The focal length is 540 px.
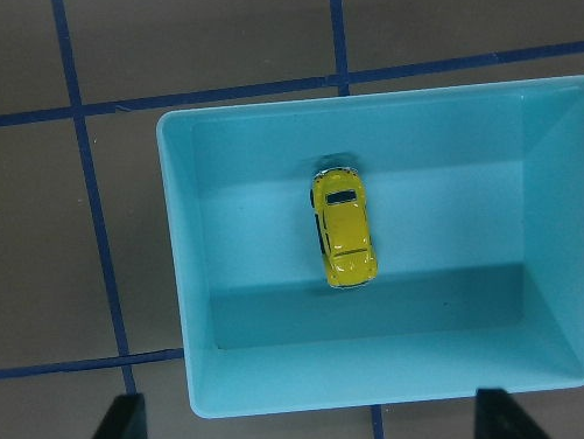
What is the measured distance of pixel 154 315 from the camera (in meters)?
0.517

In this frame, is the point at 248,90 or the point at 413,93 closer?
the point at 413,93

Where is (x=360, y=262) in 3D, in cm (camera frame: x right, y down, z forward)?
(6.0, 3.7, 47.7)

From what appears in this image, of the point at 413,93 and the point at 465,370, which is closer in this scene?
the point at 413,93

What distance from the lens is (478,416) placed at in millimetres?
147

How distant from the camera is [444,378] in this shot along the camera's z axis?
43.6 cm

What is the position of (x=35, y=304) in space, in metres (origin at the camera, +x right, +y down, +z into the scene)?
(-0.248, 0.082, 0.515)

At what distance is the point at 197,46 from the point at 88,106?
11.5cm

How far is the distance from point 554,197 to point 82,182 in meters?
0.412

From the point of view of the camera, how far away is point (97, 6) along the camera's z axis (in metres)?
0.467

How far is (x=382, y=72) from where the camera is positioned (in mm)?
475

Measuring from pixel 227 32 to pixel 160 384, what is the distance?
0.341 meters

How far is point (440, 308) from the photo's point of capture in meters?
0.513

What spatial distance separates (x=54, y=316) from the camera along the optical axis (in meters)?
0.517

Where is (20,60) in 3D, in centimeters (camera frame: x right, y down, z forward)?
(-24.6, -14.4, 47.5)

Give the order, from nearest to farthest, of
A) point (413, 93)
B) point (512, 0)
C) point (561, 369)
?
point (413, 93), point (561, 369), point (512, 0)

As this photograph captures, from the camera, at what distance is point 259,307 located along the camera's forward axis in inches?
20.18

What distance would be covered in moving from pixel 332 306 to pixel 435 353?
9.9 cm

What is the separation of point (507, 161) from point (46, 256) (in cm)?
43.6

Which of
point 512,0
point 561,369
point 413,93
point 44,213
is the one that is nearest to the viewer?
point 413,93

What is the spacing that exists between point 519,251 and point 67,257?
42.2cm

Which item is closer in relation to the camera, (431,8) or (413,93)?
(413,93)

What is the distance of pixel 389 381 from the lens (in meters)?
0.438
